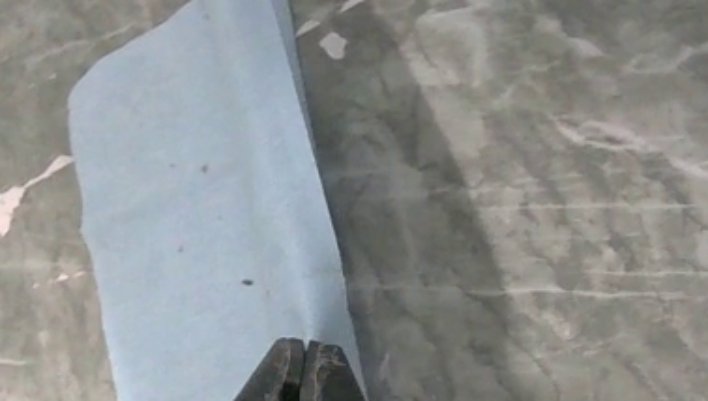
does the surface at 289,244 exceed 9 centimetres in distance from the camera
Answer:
yes
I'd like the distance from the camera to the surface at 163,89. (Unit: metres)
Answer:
0.242
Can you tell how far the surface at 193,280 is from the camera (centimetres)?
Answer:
22.0
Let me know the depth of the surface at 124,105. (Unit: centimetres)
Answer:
24.7
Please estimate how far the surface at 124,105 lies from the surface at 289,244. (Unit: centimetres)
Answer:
8.3
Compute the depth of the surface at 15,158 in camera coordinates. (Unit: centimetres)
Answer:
26.3
